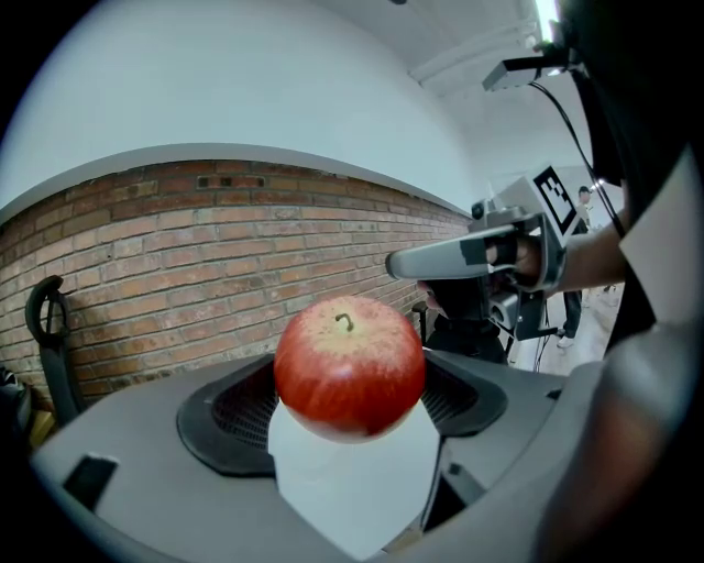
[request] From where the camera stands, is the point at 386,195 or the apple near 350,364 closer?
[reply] The apple near 350,364.
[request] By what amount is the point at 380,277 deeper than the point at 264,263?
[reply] 0.366 meters.
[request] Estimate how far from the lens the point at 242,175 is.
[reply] 0.442 meters.
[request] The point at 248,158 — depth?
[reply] 0.404 meters.
